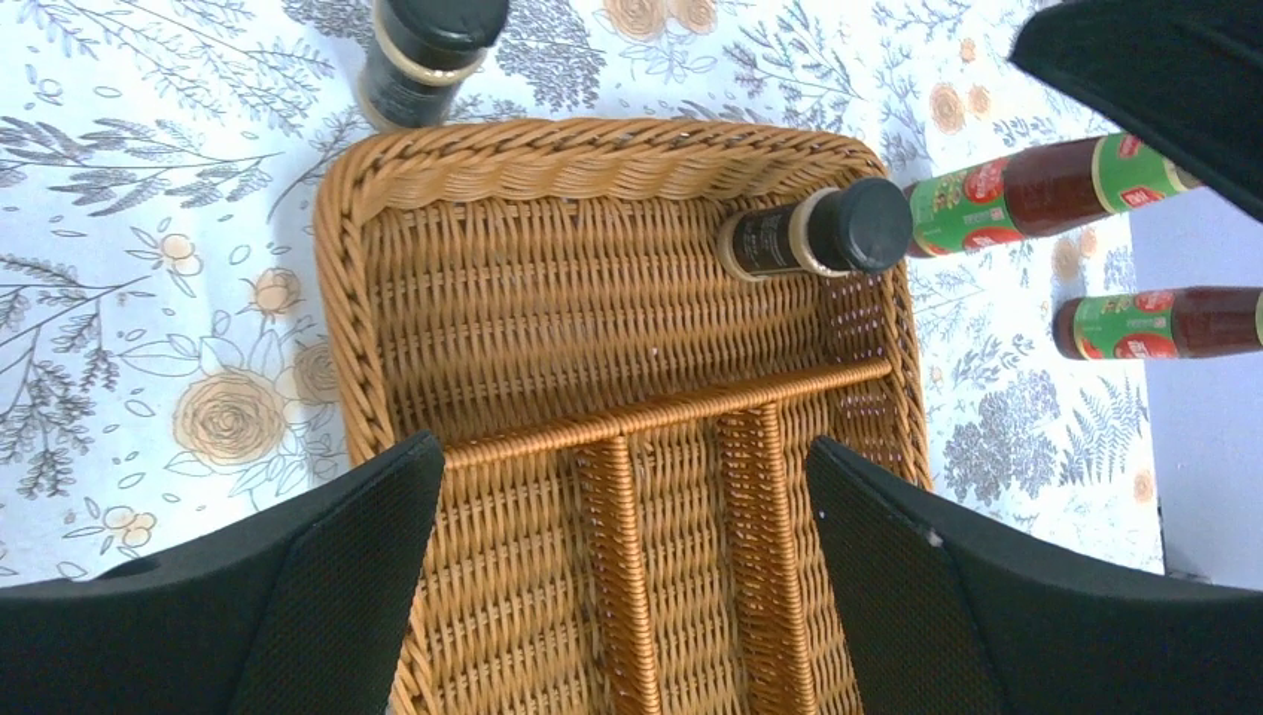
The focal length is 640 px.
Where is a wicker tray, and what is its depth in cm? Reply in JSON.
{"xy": [624, 380], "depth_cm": 33.6}
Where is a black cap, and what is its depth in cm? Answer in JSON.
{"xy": [861, 216], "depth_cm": 26.7}
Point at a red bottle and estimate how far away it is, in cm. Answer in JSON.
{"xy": [1055, 186], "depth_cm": 34.6}
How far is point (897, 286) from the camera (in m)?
0.355
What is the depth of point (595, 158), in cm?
27.9
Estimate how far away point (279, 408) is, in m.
0.269
